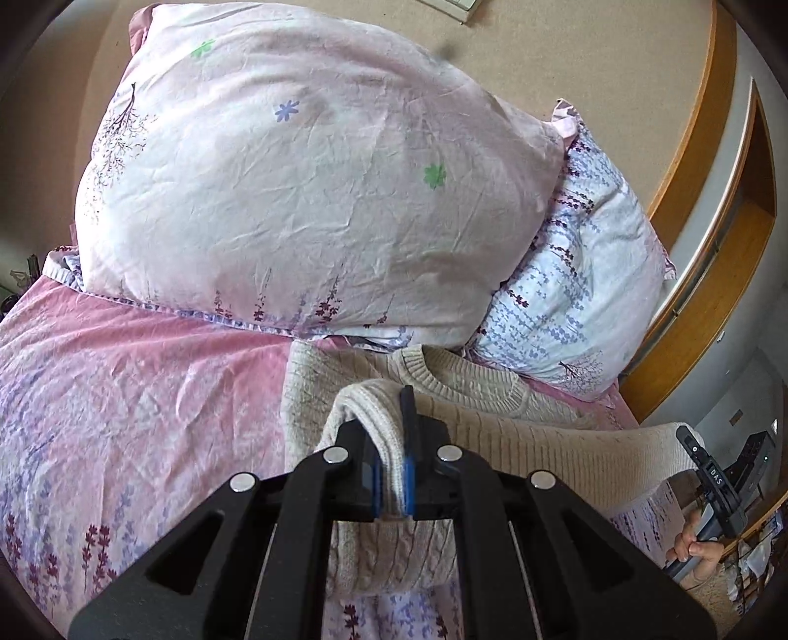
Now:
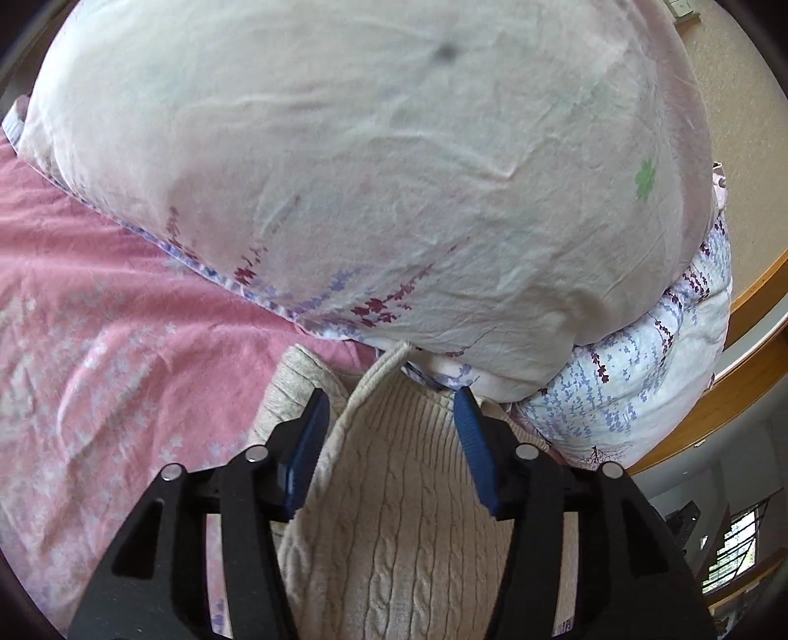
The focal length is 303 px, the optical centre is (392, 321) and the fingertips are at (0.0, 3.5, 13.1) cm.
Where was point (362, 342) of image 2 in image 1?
[334, 335]
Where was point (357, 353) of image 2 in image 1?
[334, 342]
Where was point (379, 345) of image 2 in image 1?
[344, 333]
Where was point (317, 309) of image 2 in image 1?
[300, 321]
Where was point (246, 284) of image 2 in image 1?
[261, 320]
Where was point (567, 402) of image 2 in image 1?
[505, 332]
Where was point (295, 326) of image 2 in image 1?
[294, 338]
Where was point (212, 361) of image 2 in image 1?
[255, 364]
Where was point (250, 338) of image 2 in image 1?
[271, 349]
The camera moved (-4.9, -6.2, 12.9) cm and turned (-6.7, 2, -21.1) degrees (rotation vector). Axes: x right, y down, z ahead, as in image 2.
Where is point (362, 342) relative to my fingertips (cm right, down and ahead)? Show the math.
Same point in image 1: (334, 335)
Lens distortion: small
Without the rotation = (334, 335) rotated by (6.7, -2, 21.1) degrees = (328, 276)
Parallax in y = 276 - 342 = -66 px
Pixels from centre = 276 - 321 = -45 px
Depth = (focal length × move down - pixels from centre × move ahead) / parallax = (303 × (-6.2) - (-45) × 12.9) / (-66) = (-1878.6 - (-580.5)) / (-66) = -1298.1 / (-66) = 19.7 cm
Right of the camera = (x - centre x) × depth / focal length = (362 - 392) × 19.7 / 303 = -2.0 cm
Down from the camera = (y - centre y) × depth / focal length = (342 - 321) × 19.7 / 303 = 1.4 cm
From the fingertips = (right, down, depth) - fingertips = (-2.0, 1.4, 19.7) - (0.0, 3.5, 13.1) = (-2.0, -2.1, 6.6) cm
Is that point where the fingertips would close? no
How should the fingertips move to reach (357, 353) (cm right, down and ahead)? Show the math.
Same point in image 1: (334, 342)
Lens distortion: small
Without the rotation = (334, 342) rotated by (6.7, -2, 21.1) degrees = (326, 283)
Parallax in y = 283 - 353 = -70 px
Pixels from centre = 283 - 321 = -38 px
Depth = (focal length × move down - pixels from centre × move ahead) / parallax = (303 × (-6.2) - (-38) × 12.9) / (-70) = (-1878.6 - (-490.2)) / (-70) = -1388.4 / (-70) = 19.8 cm
Right of the camera = (x - centre x) × depth / focal length = (357 - 392) × 19.8 / 303 = -2.3 cm
Down from the camera = (y - centre y) × depth / focal length = (353 - 321) × 19.8 / 303 = 2.1 cm
From the fingertips = (right, down, depth) - fingertips = (-2.3, 2.1, 19.8) - (0.0, 3.5, 13.1) = (-2.3, -1.4, 6.7) cm
Is that point where the fingertips would close? no
